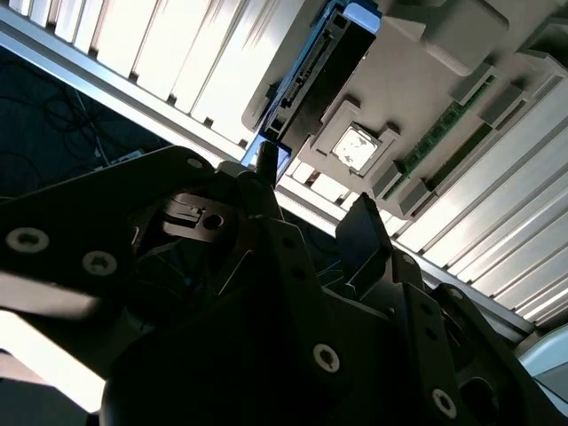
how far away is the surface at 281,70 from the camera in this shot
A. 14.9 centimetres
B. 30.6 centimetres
B
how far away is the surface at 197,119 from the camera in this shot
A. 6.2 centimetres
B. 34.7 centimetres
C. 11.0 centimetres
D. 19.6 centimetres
B
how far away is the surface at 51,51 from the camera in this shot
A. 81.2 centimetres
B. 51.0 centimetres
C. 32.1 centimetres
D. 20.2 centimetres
C
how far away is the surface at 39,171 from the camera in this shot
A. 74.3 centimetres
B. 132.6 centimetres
B
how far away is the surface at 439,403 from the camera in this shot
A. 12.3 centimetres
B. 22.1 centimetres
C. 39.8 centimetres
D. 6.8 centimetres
D
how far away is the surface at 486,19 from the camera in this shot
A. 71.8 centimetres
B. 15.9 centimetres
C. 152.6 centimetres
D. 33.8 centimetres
B
